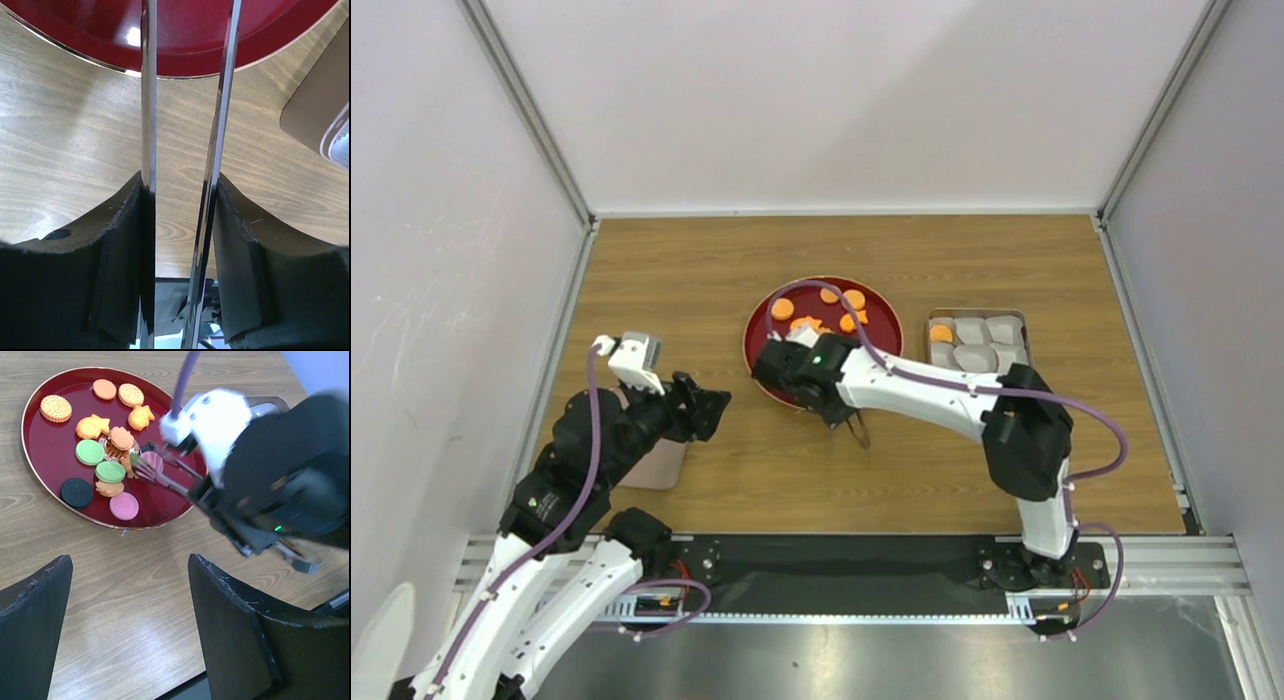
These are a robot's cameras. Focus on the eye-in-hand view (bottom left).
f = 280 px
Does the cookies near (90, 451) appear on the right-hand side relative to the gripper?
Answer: No.
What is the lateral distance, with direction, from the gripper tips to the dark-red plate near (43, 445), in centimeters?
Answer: 12.8 cm left.
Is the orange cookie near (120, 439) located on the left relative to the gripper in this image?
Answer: Yes.
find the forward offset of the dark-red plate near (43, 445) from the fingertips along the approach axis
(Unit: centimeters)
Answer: 27.6 cm.
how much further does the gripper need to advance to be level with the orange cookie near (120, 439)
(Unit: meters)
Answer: 0.309 m.
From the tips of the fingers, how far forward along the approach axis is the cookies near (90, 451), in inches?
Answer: 11.1 in.
